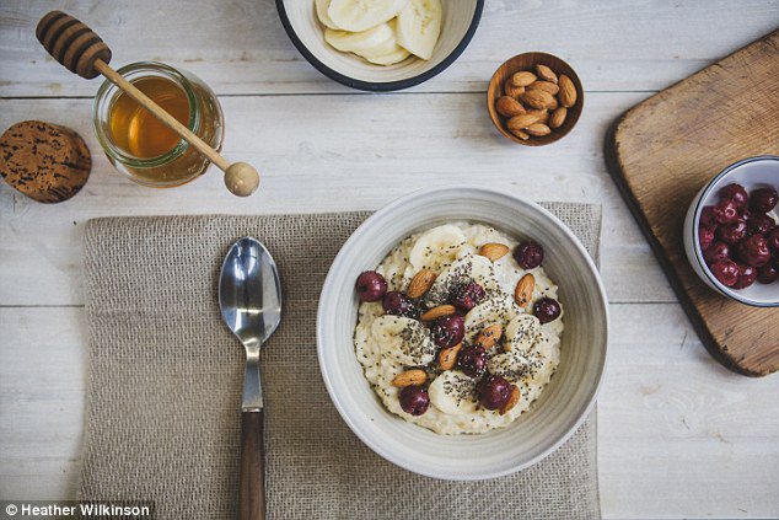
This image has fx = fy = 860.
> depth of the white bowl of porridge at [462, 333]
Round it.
0.48 m
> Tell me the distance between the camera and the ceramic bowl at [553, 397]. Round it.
0.49 m
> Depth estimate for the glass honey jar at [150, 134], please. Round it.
0.52 m
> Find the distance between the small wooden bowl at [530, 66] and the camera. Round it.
0.55 m
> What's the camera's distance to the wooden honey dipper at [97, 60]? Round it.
0.48 m
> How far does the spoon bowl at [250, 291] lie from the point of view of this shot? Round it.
0.53 m
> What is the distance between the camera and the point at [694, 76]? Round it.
0.56 m
